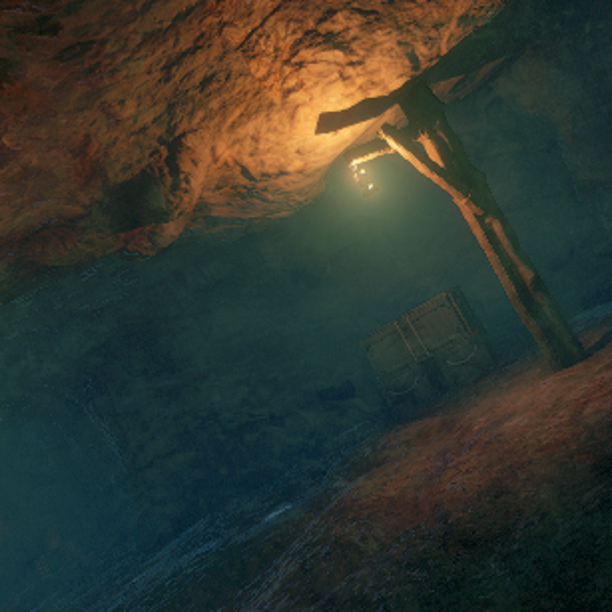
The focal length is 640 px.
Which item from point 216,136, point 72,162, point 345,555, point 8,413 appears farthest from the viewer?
point 8,413

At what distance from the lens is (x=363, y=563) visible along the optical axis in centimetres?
614

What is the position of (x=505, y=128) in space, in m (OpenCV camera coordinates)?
(4.33, -3.85, 13.21)

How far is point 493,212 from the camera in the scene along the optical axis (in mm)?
9007

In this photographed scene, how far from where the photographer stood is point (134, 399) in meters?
14.9

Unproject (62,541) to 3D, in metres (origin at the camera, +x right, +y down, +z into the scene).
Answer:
(-7.34, 7.14, 21.06)

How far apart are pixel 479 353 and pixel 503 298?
3.69m

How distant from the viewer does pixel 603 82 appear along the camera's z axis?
11.3m

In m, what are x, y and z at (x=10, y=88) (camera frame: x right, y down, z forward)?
(-2.62, -1.97, 5.91)

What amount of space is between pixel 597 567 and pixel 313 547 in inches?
151

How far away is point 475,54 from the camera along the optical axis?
978 cm

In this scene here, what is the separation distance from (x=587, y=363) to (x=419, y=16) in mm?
5020

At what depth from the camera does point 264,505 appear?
39.0ft

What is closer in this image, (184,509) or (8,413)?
(184,509)

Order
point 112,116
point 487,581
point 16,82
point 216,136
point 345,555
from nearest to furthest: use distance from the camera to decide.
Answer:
1. point 487,581
2. point 16,82
3. point 345,555
4. point 112,116
5. point 216,136

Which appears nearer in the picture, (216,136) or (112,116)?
(112,116)

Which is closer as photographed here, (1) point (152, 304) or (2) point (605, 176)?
(2) point (605, 176)

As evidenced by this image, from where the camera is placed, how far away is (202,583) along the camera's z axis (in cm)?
860

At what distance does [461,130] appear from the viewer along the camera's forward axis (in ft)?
43.5

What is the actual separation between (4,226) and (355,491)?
17.7ft

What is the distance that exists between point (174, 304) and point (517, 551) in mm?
11429

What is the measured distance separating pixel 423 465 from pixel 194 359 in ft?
29.5

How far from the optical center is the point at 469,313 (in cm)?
1308
